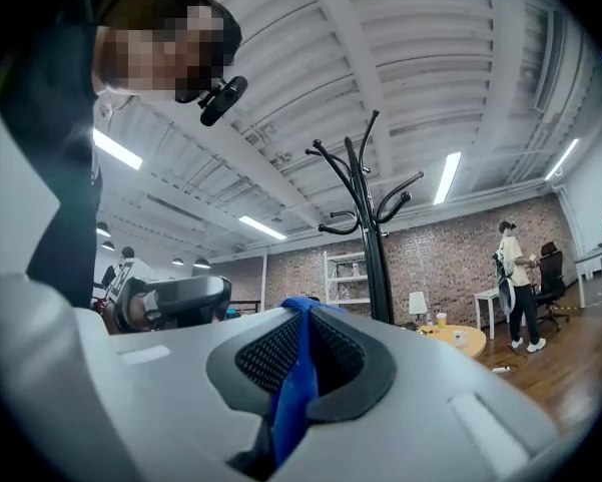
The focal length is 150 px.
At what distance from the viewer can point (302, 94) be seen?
1.15 meters

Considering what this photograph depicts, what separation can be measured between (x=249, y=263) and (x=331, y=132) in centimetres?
443.2

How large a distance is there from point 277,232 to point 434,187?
3379 millimetres

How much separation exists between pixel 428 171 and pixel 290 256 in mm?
3676

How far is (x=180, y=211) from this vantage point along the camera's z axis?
8.738 feet

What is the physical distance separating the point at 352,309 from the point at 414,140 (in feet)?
10.40

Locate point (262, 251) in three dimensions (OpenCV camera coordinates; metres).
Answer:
(-1.208, 0.323, 4.720)

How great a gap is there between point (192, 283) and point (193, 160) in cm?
261.7

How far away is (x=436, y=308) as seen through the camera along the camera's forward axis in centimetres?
211.1

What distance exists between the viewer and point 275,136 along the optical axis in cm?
163.5

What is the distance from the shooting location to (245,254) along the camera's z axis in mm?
5089

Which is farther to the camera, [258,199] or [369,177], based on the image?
[258,199]

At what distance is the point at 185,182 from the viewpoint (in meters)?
2.27

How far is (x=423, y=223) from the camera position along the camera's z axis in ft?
8.54

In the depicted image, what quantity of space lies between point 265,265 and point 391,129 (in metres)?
4.30

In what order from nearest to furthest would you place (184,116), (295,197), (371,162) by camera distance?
1. (184,116)
2. (371,162)
3. (295,197)

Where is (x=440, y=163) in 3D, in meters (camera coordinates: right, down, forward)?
(2.301, -1.250, 1.751)

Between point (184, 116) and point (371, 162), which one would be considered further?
point (371, 162)

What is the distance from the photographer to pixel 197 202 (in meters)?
2.80

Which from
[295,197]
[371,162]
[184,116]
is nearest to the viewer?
[184,116]

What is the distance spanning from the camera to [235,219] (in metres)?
3.62

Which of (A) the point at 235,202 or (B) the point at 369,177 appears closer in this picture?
(B) the point at 369,177

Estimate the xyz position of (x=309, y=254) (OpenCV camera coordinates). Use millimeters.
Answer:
(208, 340, 3899)
